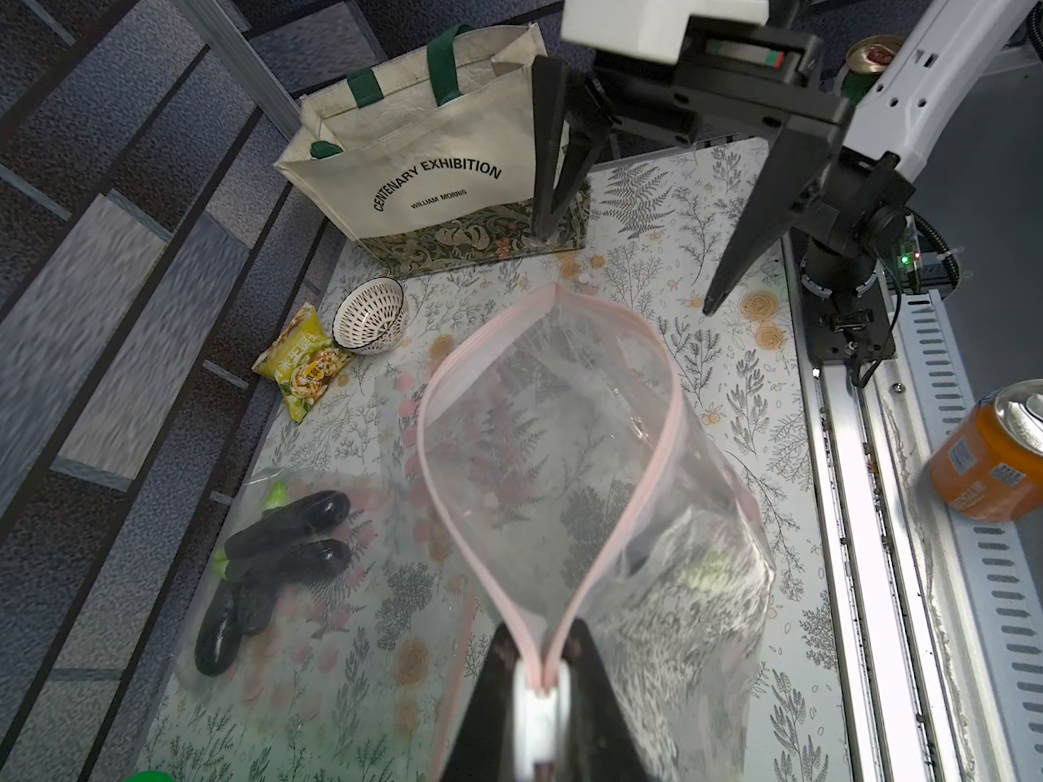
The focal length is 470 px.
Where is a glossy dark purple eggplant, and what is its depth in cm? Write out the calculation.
Position in the image: (308, 561)
Edges: (226, 571), (350, 556)
Span in pixels = √((350 - 226)² + (571 - 556)²) = 125 px
Real span ≈ 14.1 cm
Depth = focal length · real span / span in pixels = 470 · 14.1 / 125 = 53.0 cm
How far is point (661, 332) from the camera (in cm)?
54.1
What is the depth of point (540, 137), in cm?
23.5
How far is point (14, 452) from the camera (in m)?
0.473
